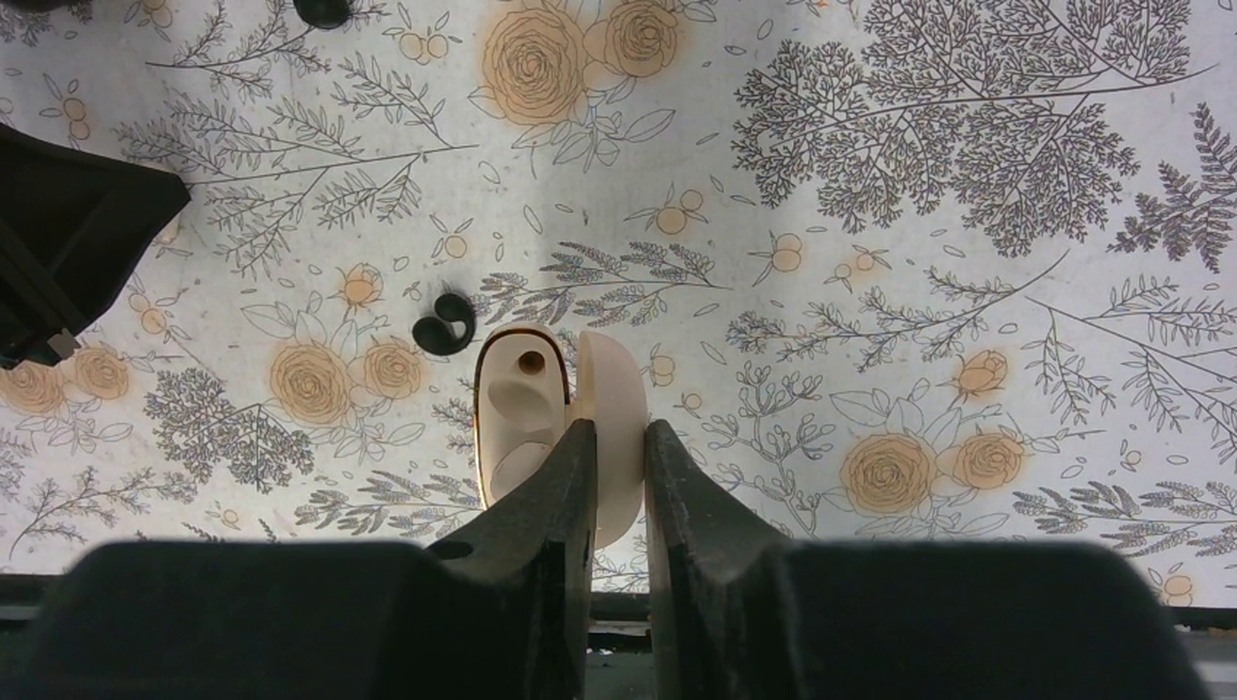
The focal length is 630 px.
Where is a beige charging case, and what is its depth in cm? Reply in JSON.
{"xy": [525, 409], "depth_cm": 15.4}
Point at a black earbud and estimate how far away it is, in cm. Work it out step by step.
Location: (435, 339)
Edges: (425, 352), (469, 303)
Apparent span = sqrt((469 - 425)^2 + (352 - 303)^2) = 66 px
Physical span: about 2.8 cm
Depth = focal length * physical span / apparent span = 630 * 2.8 / 66 = 26.7 cm
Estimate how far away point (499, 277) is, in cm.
26.3
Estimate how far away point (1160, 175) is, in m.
0.225
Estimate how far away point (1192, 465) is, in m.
0.255
